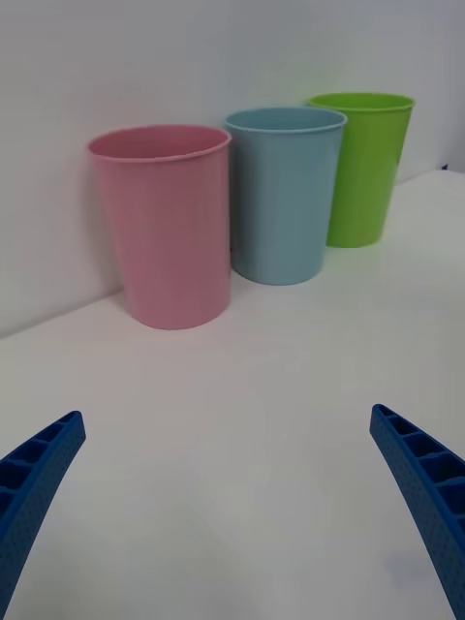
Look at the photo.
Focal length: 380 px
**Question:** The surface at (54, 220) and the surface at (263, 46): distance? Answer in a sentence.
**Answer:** It comes to 15.1 inches.

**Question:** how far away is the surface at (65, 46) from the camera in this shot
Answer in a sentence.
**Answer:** It's 16.1 inches away.

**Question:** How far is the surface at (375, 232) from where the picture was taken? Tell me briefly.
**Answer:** Roughly 26.1 inches.

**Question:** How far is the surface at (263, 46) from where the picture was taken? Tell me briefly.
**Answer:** Roughly 21.2 inches from the viewpoint.

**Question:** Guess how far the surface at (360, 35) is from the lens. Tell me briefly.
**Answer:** Close to 24.7 inches.

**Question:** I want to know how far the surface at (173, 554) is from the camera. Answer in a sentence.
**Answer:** It's 11.5 inches away.

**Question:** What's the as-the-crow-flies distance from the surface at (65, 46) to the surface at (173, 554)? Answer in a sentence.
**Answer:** That's roughly 20.0 inches.

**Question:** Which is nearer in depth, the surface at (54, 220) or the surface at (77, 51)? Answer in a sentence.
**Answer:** The surface at (77, 51) is closest.

